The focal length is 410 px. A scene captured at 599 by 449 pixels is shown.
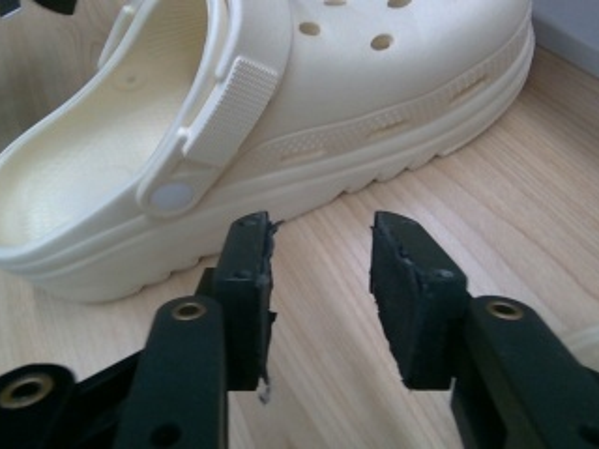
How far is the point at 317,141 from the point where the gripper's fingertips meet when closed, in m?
0.06

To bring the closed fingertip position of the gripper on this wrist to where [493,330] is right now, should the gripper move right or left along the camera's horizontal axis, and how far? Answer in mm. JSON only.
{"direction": "right", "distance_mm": 25}

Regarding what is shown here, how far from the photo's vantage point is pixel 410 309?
0.257ft

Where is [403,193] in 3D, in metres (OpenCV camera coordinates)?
(0.048, -0.014, 0.190)

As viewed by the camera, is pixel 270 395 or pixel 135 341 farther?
pixel 135 341

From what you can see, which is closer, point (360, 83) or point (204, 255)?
point (360, 83)

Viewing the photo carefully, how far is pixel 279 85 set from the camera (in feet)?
0.44

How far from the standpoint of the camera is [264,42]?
4.81 inches

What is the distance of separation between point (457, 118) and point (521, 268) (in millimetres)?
67

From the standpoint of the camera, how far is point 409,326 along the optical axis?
0.08m

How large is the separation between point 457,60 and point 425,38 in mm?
16

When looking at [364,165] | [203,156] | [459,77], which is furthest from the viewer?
[364,165]

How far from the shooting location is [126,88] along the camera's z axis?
192 millimetres

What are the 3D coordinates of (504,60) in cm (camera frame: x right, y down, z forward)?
(8.2, -6.5, 16.4)

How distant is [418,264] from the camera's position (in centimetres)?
7.9

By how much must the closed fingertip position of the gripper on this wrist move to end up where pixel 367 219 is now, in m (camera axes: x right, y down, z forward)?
(0.025, -0.009, 0.075)

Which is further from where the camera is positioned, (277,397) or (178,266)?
(178,266)

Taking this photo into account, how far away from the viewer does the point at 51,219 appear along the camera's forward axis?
184 mm

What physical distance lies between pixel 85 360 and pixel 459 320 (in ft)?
0.59

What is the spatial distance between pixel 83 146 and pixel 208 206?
81 millimetres

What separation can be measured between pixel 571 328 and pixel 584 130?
0.09 metres

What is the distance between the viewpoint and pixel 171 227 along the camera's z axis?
0.547 ft

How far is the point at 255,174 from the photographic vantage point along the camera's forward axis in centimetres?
16.3

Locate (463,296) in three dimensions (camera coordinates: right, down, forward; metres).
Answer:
(0.030, 0.013, 0.074)

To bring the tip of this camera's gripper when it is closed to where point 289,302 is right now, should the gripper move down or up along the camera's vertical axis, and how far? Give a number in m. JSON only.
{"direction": "down", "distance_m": 0.028}

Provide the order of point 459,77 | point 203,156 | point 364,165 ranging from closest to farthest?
1. point 203,156
2. point 459,77
3. point 364,165

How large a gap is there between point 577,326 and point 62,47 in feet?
1.21
